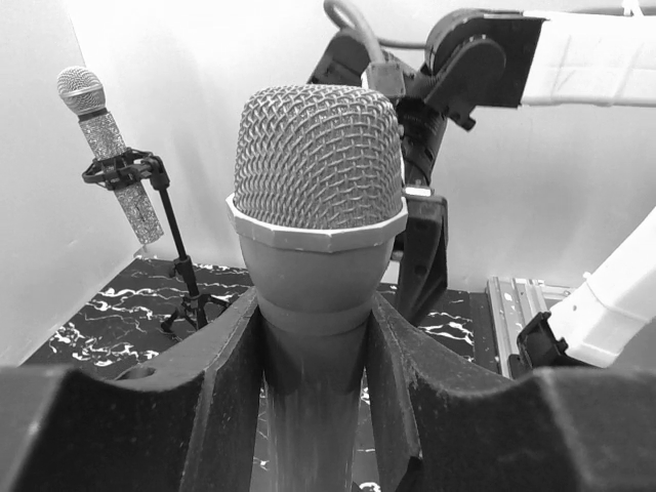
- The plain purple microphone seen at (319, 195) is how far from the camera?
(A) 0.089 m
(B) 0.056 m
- A
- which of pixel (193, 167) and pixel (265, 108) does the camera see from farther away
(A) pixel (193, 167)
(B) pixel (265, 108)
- A
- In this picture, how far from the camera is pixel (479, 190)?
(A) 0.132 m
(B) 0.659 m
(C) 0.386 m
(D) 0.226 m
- B
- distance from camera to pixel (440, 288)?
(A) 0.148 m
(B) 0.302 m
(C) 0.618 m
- B
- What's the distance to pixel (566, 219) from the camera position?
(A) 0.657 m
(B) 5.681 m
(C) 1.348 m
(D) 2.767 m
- A
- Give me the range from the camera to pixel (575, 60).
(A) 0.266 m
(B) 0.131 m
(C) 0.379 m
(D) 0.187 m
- A
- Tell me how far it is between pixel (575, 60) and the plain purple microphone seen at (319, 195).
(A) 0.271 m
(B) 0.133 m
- A
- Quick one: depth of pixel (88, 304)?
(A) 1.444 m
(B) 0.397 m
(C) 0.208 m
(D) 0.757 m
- D
